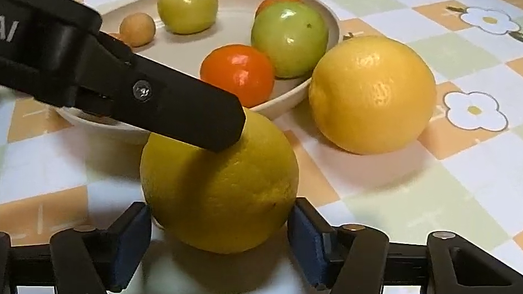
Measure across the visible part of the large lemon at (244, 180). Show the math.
Real size ≈ 5.0 cm
Endpoints: (148, 205), (298, 167)
Size in the image = √((298 − 148)² + (205 − 167)²) = 155 px
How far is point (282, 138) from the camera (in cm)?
13.4
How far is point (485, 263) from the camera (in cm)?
6.9
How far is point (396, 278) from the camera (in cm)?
8.6
